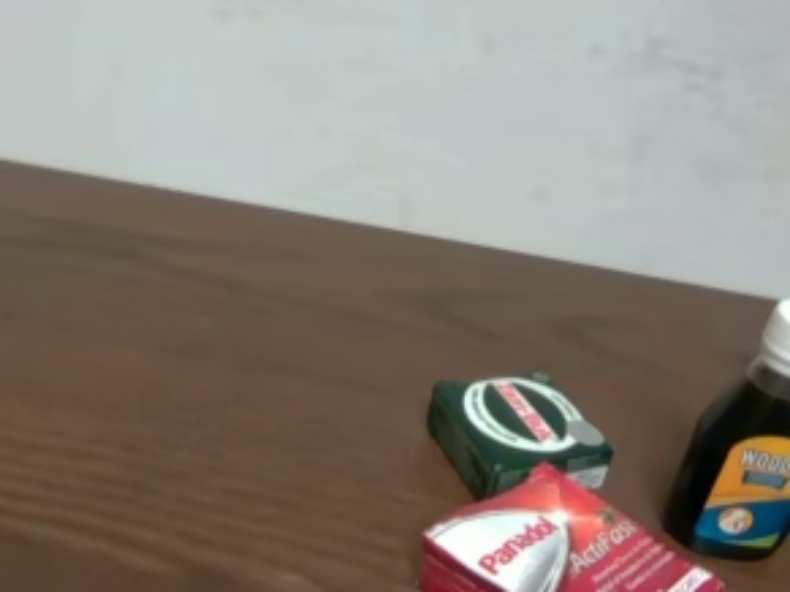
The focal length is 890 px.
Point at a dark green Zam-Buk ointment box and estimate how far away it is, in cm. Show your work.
Position in the image: (511, 427)
Edges: (439, 441), (599, 431)
Size in pixels = √((599 − 439)² + (441 − 431)²) = 160 px
True size ≈ 7.2 cm
Distance = focal length × true size ÷ size in pixels = 890 × 7.2 ÷ 160 = 40.0 cm
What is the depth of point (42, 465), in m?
0.362
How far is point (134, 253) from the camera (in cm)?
53.7
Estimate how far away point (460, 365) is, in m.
0.477
